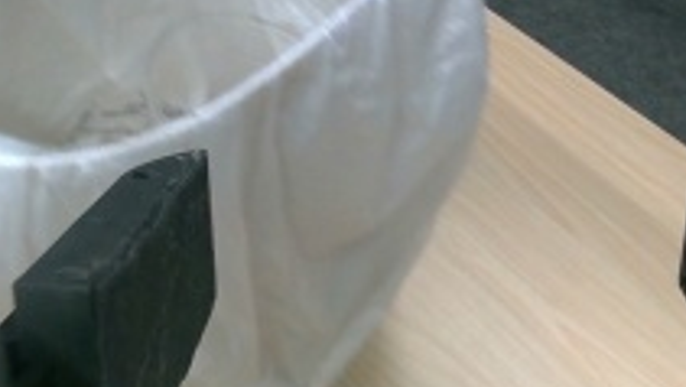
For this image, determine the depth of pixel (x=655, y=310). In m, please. 0.402
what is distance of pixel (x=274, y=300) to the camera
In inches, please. 9.5
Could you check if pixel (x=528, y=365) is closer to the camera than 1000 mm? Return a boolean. true
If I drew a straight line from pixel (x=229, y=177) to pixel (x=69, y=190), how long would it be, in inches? 1.5
